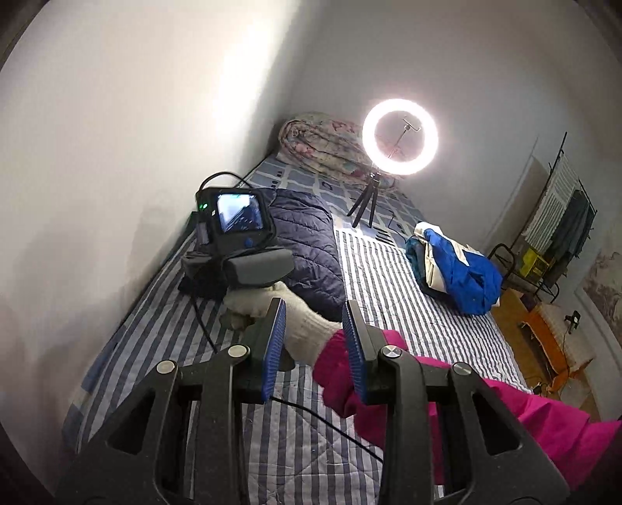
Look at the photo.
**Question:** Distance of point column 290, row 179 from the lens? In meters, please. Tell me briefly.
**Answer:** Looks like 1.001 m.

**Question:** Using depth, how far is point column 180, row 380 from point column 483, row 202? In meters, please. Tell me briefly.
**Answer:** About 2.360 m.

**Question:** What depth would a depth sensor at the camera report for point column 346, row 214? In meters, please. Tell me briefly.
**Answer:** That's 0.869 m.

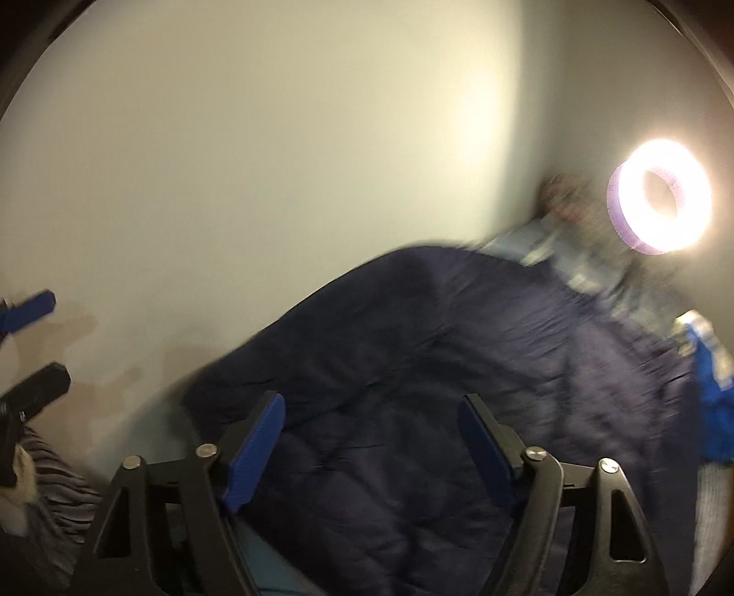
**Question:** Distance of point column 336, row 223 from the lens? In meters, please. Tell me briefly.
**Answer:** Looks like 0.404 m.

**Question:** Using depth, how far is point column 406, row 484 from point column 374, row 267? In meters, please. Tell me briefly.
**Answer:** About 0.355 m.

**Question:** What depth would a depth sensor at the camera report for point column 186, row 477? In meters, please. Tell me briefly.
**Answer:** That's 0.060 m.

